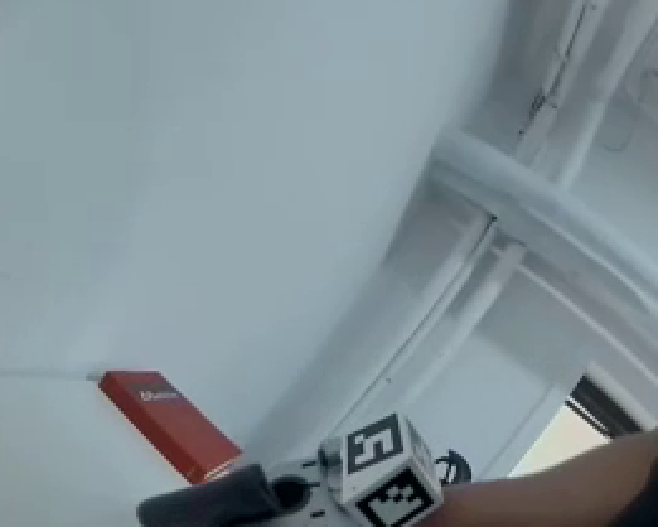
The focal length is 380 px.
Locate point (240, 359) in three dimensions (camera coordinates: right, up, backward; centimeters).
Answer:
(-26.1, -28.8, -111.4)

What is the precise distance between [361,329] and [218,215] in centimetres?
137.0

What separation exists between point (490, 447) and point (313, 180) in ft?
5.20

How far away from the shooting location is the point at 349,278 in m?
1.67

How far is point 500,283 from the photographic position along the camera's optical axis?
1809 millimetres

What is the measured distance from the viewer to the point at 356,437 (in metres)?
0.32

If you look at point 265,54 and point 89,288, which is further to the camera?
point 265,54

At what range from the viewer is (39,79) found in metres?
0.30

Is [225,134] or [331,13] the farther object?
[331,13]

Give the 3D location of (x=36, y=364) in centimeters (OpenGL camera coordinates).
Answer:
(-41.5, -13.0, -42.5)

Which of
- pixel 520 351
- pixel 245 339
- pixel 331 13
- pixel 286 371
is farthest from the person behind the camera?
pixel 520 351

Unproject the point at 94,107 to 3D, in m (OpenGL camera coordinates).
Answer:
(-0.244, 0.189, -0.372)

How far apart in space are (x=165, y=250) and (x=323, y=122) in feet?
1.47

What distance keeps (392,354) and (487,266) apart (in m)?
0.62

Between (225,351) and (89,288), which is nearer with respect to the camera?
(89,288)

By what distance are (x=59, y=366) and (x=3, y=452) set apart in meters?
0.22

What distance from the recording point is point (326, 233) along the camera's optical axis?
1.17 m

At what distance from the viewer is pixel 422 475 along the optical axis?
270 millimetres

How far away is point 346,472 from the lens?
0.29m

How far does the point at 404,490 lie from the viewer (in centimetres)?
26.7

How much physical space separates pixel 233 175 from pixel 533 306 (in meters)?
1.76

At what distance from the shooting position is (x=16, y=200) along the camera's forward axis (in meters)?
0.33

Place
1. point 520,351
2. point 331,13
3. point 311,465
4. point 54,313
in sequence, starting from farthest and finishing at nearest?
1. point 520,351
2. point 331,13
3. point 54,313
4. point 311,465
